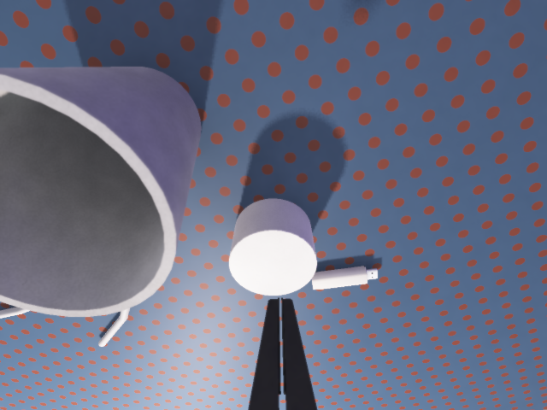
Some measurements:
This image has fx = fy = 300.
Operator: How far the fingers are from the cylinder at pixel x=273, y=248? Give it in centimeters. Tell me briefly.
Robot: My estimate: 3.2 centimetres.
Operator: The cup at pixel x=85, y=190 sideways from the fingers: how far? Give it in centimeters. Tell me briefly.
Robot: 8.2 centimetres to the left, more or less.
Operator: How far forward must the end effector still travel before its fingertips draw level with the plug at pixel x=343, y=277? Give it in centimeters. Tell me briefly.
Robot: About 5.3 centimetres, forward only.
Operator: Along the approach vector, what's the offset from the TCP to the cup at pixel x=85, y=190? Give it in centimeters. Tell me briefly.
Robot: About 2.8 centimetres.
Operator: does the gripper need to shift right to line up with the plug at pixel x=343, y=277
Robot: Yes
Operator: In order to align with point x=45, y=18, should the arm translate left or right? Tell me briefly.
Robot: Easy: left.
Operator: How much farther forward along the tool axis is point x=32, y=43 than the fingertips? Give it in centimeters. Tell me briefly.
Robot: About 6.5 centimetres, forward only.
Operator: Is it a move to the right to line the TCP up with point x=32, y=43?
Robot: No
